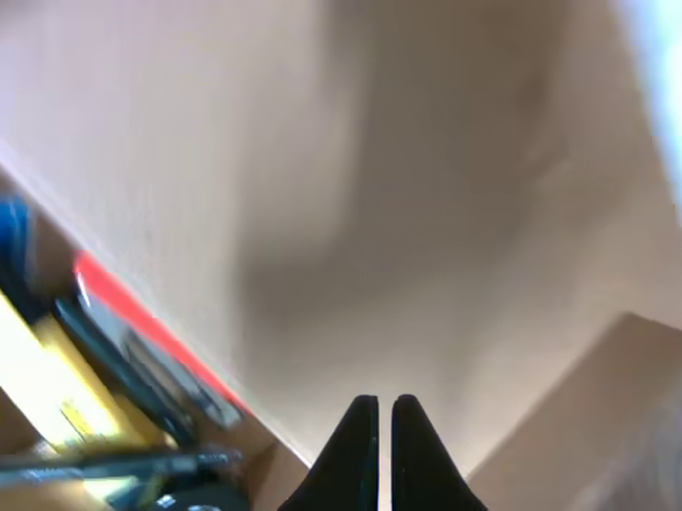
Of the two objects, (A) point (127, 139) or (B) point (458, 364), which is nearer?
(A) point (127, 139)

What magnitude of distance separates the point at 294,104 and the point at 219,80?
0.061ft

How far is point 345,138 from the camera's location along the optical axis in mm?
125

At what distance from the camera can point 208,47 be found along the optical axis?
106 mm

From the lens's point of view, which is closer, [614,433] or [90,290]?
[614,433]

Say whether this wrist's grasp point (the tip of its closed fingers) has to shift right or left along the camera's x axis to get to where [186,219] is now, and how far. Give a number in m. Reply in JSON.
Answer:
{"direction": "left", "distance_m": 0.044}

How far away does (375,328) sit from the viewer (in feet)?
0.453

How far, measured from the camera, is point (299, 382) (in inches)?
5.17

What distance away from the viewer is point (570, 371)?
0.169 m

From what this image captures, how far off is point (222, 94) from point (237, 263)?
1.59 inches

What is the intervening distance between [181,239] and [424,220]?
0.223 ft

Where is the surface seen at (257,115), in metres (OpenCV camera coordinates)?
(-0.020, -0.034, 0.113)

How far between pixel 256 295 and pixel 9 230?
10.6 cm

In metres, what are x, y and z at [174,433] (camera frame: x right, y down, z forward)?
(-0.071, 0.076, 0.203)

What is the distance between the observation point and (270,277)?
12.3 cm

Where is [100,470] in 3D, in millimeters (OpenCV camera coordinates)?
(-93, 83, 186)

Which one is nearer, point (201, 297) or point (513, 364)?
point (201, 297)

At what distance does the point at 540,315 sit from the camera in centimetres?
16.1

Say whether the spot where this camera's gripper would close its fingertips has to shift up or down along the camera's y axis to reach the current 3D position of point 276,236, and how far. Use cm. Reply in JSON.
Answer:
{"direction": "up", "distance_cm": 3.9}

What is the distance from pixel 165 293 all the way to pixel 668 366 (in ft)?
0.540

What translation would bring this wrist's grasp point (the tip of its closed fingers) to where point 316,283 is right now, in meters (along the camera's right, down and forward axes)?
(-0.014, -0.026, 0.034)

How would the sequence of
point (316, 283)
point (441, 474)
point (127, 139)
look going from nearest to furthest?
point (441, 474) < point (127, 139) < point (316, 283)

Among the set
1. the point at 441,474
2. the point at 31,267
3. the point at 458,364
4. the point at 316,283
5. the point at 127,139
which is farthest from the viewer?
the point at 31,267

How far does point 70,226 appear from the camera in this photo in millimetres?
104

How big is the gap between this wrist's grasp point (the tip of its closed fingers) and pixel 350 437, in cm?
2.3

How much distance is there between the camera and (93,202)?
0.105 metres

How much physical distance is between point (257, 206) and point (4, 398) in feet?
0.481
